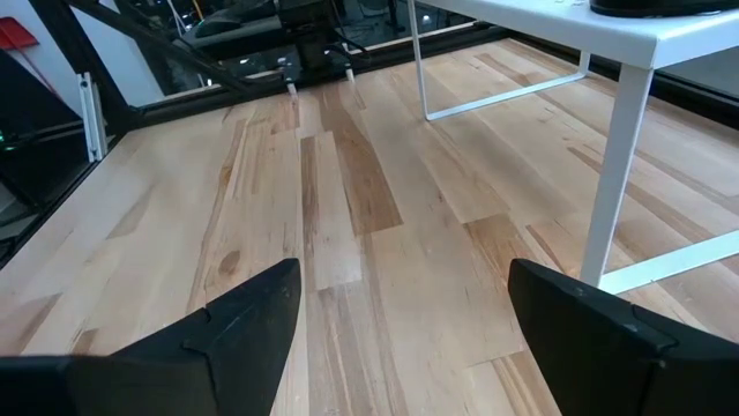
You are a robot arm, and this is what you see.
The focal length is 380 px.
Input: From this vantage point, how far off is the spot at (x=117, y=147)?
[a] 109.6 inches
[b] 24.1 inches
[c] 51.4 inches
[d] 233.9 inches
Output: [b]
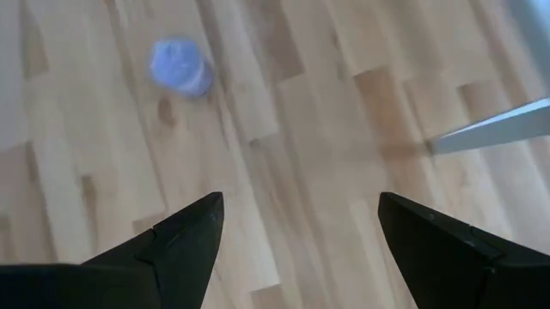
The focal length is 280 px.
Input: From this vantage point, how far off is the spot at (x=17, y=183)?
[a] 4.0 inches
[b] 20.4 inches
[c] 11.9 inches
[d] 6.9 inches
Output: [c]
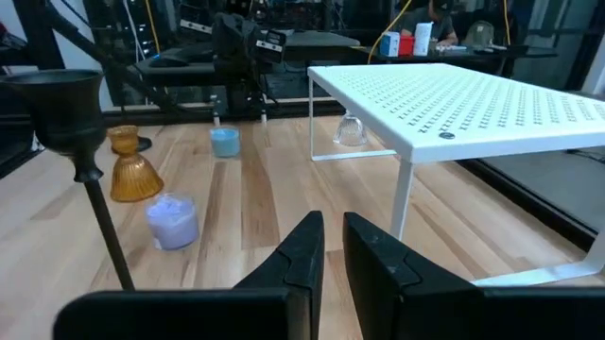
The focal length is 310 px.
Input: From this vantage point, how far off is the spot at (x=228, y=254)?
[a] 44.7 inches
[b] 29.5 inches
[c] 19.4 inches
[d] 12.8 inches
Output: [d]
